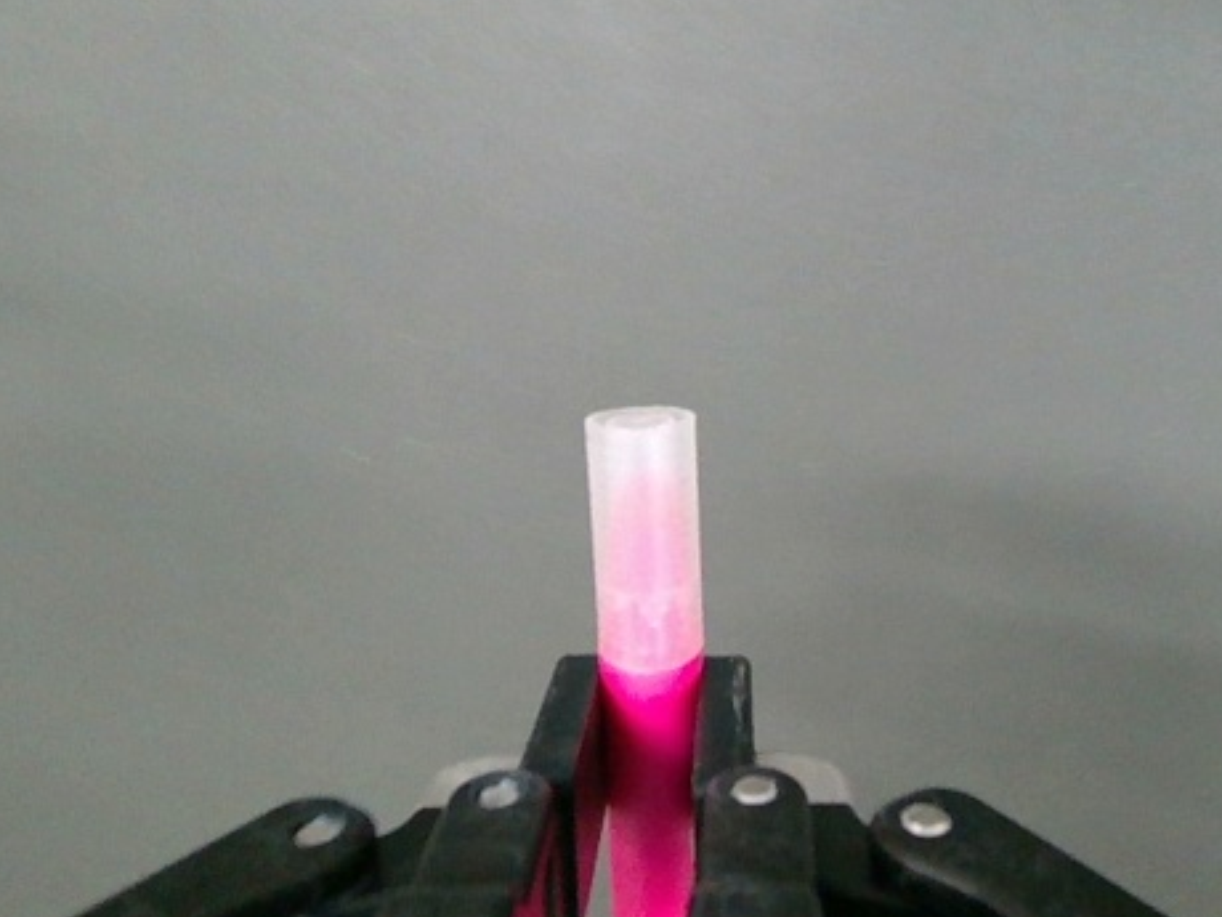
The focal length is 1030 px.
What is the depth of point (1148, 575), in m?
0.397
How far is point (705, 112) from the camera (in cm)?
38.8
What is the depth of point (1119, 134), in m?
0.372
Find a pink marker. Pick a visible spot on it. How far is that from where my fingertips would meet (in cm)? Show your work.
Where the fingertips would meet: at (655, 762), depth: about 16.4 cm
Pink marker: at (644, 493), depth: about 14.2 cm
Ahead = object depth - fingertip depth = 14.2 - 16.4 = -2.2 cm
Right of the fingertips: about 0.0 cm
Down from the fingertips: about -4.6 cm
Straight-line distance = sqrt(ahead^2 + right^2 + down^2) = sqrt((-2.2)^2 + 0.0^2 + (-4.6)^2) = 5.1 cm
